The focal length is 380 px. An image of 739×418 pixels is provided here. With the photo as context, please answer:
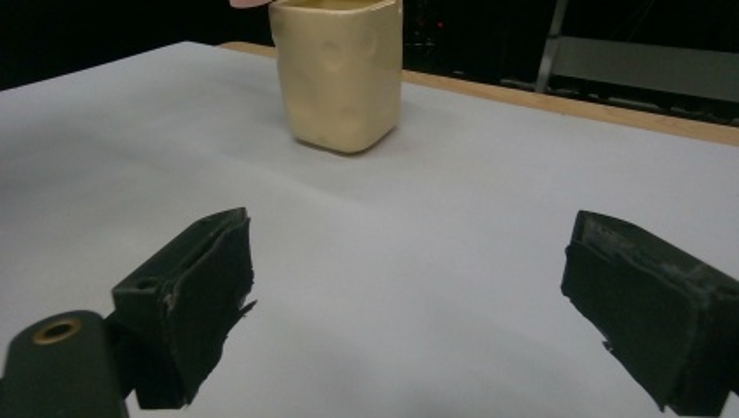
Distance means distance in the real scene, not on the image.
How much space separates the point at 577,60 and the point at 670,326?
1.73 m

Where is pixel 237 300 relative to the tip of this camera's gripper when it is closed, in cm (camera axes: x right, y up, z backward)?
(-3.8, -1.4, 2.8)

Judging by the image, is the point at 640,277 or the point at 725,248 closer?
the point at 640,277

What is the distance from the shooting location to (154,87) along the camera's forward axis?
462mm

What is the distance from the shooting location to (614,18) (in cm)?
155.6

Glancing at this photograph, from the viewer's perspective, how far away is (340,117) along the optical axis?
0.29 meters

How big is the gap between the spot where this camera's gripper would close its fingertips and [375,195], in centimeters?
16.0

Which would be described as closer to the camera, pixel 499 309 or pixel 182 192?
pixel 499 309

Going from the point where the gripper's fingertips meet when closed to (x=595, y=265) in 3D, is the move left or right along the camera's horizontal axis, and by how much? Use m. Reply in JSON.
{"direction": "right", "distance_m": 0.040}

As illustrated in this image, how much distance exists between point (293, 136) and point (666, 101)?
1.76 metres

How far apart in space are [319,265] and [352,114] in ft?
0.42

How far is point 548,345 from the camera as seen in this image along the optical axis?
0.572 feet

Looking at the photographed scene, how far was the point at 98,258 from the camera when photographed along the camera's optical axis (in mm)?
228

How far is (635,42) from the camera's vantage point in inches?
59.00

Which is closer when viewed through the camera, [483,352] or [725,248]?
[483,352]

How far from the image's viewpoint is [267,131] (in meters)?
0.36

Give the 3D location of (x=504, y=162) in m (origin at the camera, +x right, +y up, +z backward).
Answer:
(0.108, 0.036, -0.302)

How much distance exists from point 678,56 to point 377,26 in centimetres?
153.9

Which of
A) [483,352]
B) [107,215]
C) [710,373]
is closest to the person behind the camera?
[710,373]

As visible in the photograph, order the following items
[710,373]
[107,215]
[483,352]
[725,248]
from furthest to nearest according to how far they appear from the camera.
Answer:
[107,215]
[725,248]
[483,352]
[710,373]

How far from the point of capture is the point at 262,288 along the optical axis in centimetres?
20.7

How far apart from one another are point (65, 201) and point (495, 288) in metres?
0.30

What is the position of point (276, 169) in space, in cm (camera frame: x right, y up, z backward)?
(-7.4, 3.1, -30.4)

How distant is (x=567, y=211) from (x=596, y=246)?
0.620ft

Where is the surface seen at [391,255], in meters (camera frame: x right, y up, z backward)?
(0.013, -0.027, -0.224)

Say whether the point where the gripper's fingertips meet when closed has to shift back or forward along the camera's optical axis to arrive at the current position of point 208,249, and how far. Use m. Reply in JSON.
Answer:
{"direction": "back", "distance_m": 0.040}

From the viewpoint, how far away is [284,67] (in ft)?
0.95
